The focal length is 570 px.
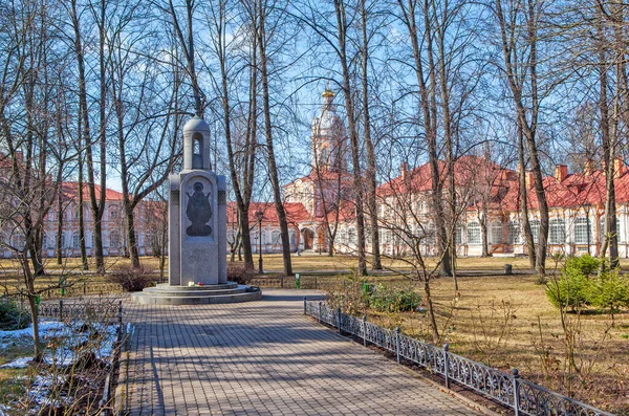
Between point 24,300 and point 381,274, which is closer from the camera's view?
point 24,300

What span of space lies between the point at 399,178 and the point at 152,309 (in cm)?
737

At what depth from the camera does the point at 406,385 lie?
6.98 m

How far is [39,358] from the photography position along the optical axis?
27.0 feet

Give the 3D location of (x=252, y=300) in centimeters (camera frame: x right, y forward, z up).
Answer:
(-188, 1727, -278)

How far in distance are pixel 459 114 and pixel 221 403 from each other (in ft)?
22.0

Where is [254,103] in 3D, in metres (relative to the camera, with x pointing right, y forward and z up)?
(-2.66, 25.28, 4.62)

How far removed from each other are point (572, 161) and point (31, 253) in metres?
15.0

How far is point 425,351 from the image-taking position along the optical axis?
7.50 meters

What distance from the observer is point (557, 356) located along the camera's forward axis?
8.13 meters

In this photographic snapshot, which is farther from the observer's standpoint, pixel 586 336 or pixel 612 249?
pixel 612 249

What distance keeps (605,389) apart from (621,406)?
2.09ft

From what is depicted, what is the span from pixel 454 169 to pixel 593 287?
411cm

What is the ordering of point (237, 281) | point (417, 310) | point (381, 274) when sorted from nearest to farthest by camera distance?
1. point (417, 310)
2. point (237, 281)
3. point (381, 274)

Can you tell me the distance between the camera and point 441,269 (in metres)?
24.6

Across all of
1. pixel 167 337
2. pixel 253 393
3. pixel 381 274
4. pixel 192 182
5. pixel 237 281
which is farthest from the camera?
pixel 381 274

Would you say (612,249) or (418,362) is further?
(612,249)

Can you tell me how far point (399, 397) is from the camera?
6.43 meters

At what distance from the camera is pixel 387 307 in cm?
1275

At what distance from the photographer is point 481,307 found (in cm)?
1424

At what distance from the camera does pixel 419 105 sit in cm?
1456

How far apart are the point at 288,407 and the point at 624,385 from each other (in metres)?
3.84

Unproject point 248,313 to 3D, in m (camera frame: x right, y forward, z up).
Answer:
(-1.61, 14.08, -2.60)
